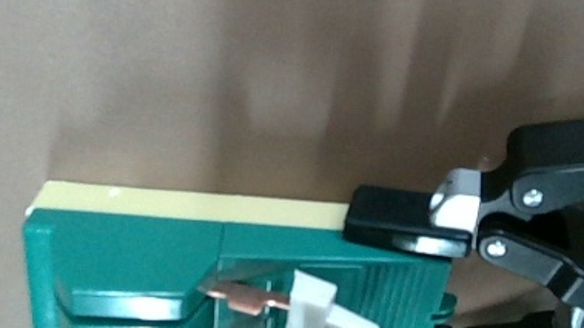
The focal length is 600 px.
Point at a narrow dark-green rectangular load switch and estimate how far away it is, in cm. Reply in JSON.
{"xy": [159, 287], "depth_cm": 14.7}
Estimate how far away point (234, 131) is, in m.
0.174
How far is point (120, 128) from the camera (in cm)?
16.9
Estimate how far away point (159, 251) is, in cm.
15.6
